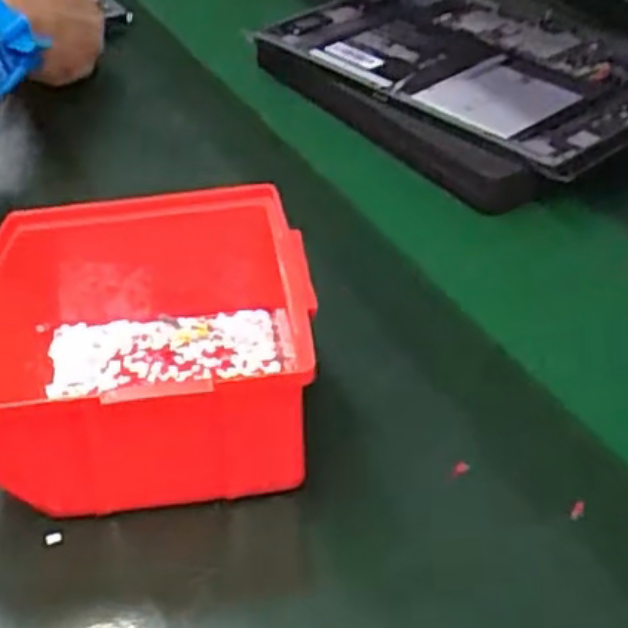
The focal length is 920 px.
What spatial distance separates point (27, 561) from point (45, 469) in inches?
1.49

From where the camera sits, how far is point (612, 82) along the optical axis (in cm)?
58.8

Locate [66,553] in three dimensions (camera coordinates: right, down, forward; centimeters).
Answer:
(-9.1, 8.8, 32.9)

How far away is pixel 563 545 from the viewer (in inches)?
12.92

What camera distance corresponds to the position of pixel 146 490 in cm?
33.0

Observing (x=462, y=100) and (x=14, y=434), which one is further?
(x=462, y=100)

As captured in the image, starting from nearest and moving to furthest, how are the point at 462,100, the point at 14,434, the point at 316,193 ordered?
the point at 14,434 → the point at 316,193 → the point at 462,100

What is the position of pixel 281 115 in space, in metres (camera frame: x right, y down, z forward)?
(-0.023, -0.137, 0.631)

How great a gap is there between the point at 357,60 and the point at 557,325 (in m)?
0.217

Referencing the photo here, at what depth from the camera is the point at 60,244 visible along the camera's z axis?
39.1cm

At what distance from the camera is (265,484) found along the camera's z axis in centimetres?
33.7

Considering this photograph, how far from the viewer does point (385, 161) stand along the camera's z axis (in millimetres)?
552

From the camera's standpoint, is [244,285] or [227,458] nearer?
[227,458]

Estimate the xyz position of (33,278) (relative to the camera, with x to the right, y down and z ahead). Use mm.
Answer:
(-125, -16, 400)

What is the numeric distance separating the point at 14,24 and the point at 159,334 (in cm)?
21.6

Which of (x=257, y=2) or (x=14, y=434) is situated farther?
(x=257, y=2)

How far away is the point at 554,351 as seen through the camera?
60.5cm

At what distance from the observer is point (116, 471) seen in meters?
0.320

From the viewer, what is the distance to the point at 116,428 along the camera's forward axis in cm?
30.4

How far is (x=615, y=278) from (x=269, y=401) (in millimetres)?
342

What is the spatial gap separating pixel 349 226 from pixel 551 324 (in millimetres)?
169

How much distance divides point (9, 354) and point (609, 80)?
40.6 centimetres

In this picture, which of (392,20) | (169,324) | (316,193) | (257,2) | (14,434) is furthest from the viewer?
(257,2)
